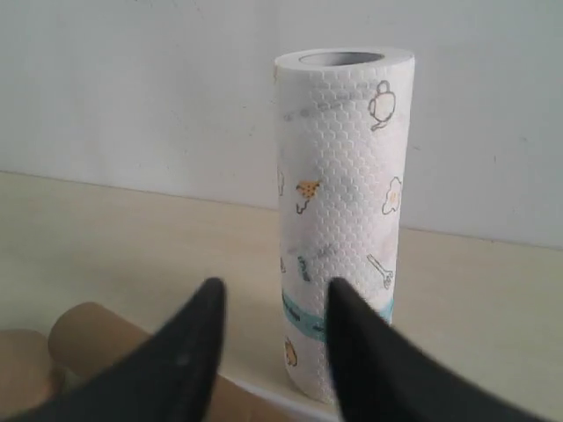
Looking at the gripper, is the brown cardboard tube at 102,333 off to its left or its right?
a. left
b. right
a
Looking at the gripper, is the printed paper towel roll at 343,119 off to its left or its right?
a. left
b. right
b
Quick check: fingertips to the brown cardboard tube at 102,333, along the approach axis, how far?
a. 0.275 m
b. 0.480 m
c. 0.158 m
c
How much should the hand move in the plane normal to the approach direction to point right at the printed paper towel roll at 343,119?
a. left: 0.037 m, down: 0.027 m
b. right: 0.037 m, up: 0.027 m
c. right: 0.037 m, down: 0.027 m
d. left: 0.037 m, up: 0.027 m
b
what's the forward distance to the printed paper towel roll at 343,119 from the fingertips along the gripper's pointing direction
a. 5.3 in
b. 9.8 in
a
